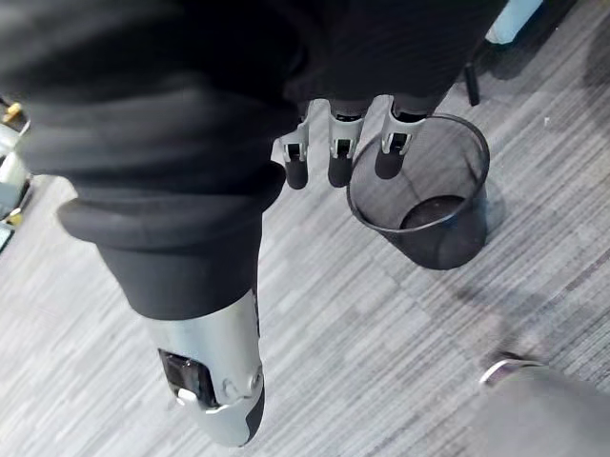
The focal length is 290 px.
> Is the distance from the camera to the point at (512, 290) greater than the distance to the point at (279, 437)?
no
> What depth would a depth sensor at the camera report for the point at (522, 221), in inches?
23.9 in
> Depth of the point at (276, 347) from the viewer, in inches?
33.6 in
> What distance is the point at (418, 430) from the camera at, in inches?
22.6 in
